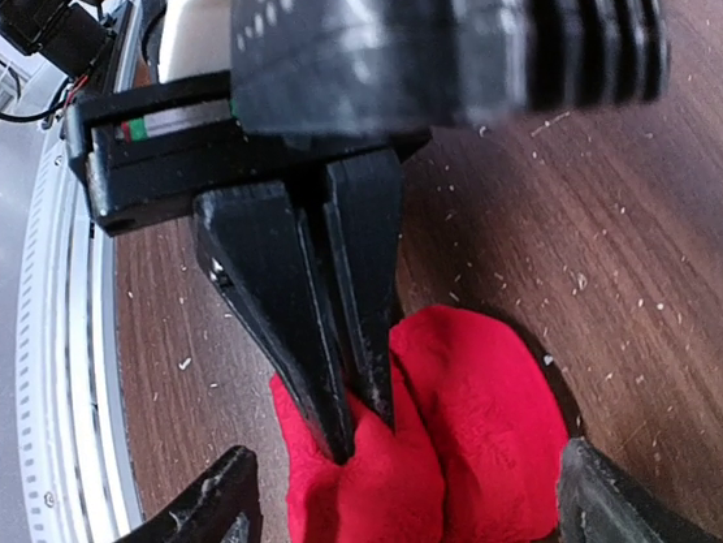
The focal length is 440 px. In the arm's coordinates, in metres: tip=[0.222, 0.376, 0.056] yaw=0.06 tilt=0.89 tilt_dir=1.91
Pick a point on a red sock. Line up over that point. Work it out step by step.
Red sock: pixel (484, 400)
Where the gripper would land: (432, 466)
Gap right in the image ≈ 0.013 m
Gap up in the image ≈ 0.019 m
Image right, in the arm's axes = (cos(yaw), sin(yaw)) = (cos(0.06), sin(0.06)) = (0.998, 0.060)
Image up, in the arm's axes = (-sin(yaw), cos(yaw)) = (-0.060, 0.998)
Move = gap right × image right + gap up × image up = 0.013 × (0.998, 0.060) + 0.019 × (-0.060, 0.998) = (0.012, 0.020) m
Target = tip + move = (0.222, 0.376) + (0.012, 0.020) = (0.234, 0.396) m
Length of the move = √(0.012² + 0.020²) = 0.023 m
Lined up already (within 0.02 m)? 0.023 ≥ 0.02, so no
